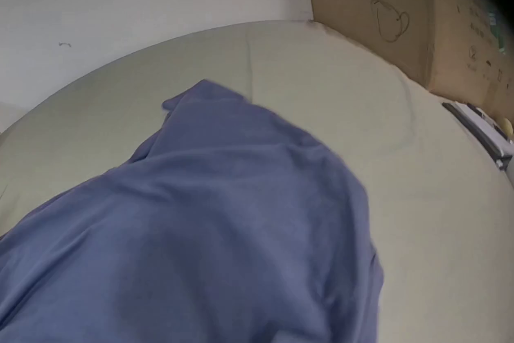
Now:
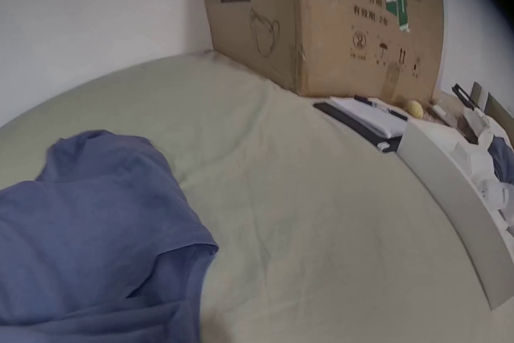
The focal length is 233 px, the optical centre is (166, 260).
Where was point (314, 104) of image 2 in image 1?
[443, 104]
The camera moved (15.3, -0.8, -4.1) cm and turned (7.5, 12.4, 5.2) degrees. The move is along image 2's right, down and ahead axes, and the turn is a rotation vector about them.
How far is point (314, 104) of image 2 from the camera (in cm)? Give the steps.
Same point in image 1: (443, 104)
Lens distortion: too large to triangulate
Estimated depth ≈ 30.0 cm
